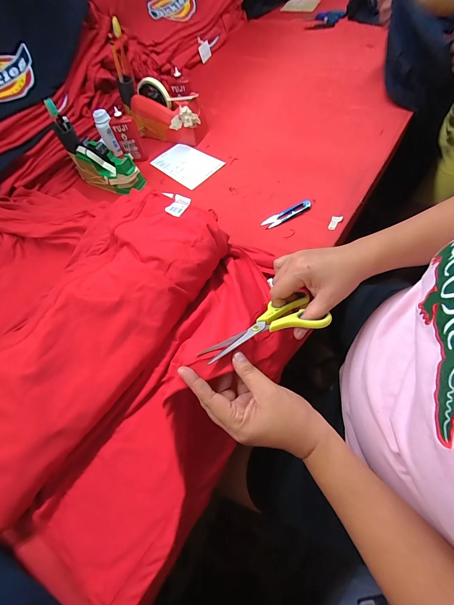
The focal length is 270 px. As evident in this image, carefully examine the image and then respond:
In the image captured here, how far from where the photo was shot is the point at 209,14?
865 mm

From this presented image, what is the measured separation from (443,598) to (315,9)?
154.6 cm

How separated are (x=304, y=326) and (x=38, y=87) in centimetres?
79.0

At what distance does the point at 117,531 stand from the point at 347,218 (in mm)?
607

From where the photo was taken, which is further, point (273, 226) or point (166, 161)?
point (166, 161)

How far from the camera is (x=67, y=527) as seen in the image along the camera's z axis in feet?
1.125

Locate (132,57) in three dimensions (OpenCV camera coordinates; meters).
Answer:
(-0.245, -0.636, 0.705)

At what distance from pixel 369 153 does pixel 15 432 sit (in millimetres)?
812

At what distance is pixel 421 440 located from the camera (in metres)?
0.216

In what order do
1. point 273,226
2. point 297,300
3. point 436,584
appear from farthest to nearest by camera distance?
point 273,226
point 297,300
point 436,584

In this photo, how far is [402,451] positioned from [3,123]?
893mm

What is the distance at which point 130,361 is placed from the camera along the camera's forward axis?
1.266 ft

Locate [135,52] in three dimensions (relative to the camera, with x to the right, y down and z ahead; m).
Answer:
(-0.240, -0.661, 0.716)

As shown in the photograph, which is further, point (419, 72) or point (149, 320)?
point (419, 72)

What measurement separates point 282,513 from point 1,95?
138.1 cm

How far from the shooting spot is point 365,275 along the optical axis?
361 millimetres

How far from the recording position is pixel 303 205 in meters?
0.548

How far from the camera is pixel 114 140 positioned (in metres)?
0.681

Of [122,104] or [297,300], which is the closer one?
[297,300]

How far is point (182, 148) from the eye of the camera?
2.311ft

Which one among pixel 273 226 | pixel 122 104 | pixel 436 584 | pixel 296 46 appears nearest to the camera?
pixel 436 584

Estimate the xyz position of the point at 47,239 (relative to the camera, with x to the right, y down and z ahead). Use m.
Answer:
(-0.358, -0.126, 0.540)

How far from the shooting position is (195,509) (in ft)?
1.153
